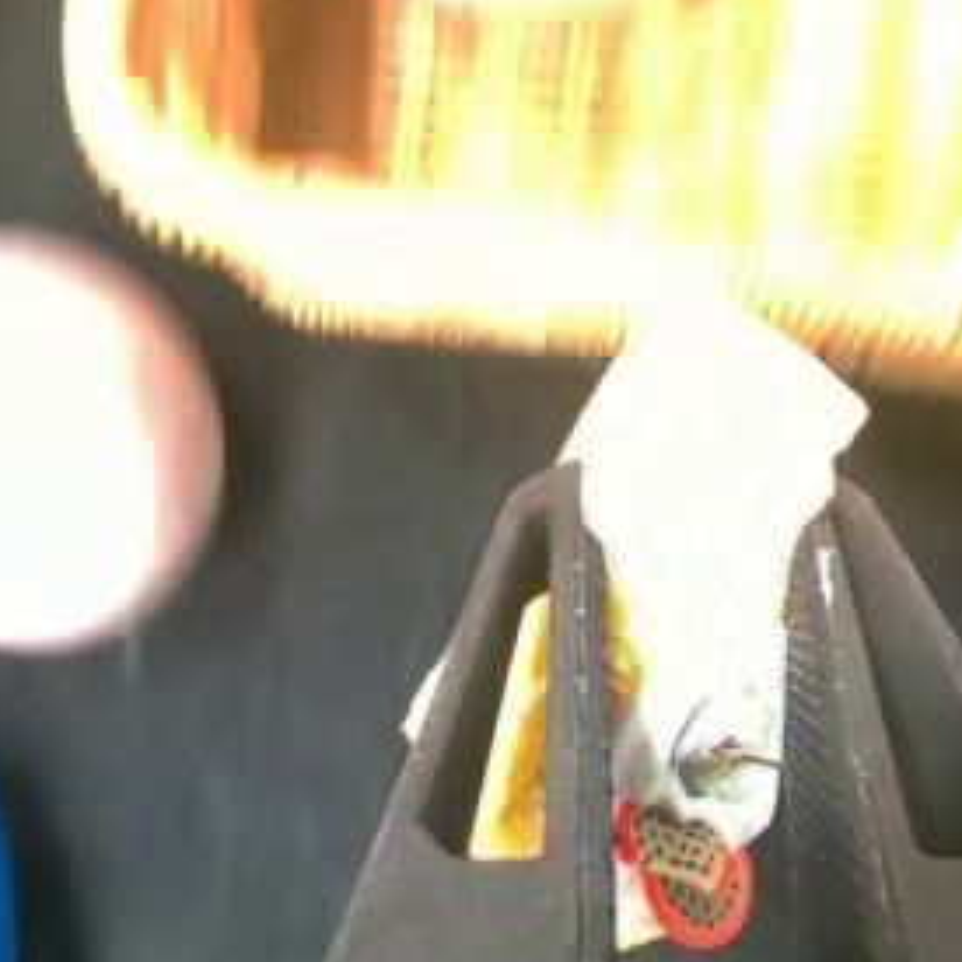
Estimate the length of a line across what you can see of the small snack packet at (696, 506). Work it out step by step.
Real span ≈ 5.1 cm
Endpoints: (630, 793), (742, 312)
Span in pixels = √((742 − 630)² + (793 − 312)²) = 494 px
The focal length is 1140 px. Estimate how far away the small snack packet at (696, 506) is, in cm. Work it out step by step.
Distance from the camera = focal length × real span / span in pixels = 1140 × 5.1 / 494 = 11.8 cm
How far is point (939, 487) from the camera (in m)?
0.235
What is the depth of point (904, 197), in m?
0.229
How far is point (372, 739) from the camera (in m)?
0.235
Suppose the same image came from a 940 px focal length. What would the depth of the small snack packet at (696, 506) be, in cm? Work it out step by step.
Distance from the camera = focal length × real span / span in pixels = 940 × 5.1 / 494 = 9.7 cm
